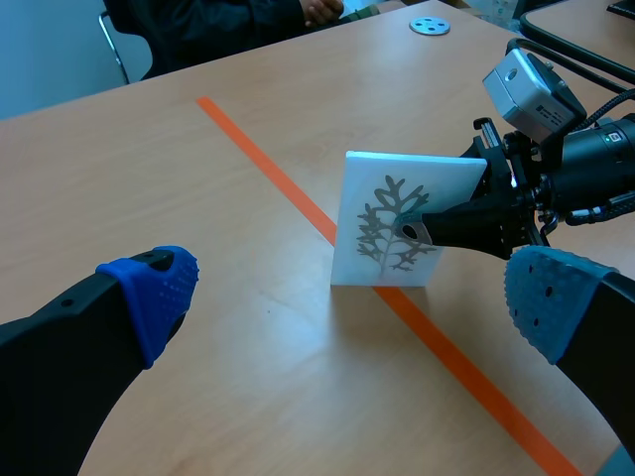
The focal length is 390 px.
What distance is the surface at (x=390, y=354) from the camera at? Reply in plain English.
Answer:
It's roughly 31.4 cm from the lens.
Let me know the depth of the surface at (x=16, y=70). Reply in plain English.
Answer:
Close to 91.8 cm.
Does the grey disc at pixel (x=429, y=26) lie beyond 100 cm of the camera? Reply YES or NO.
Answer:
NO.
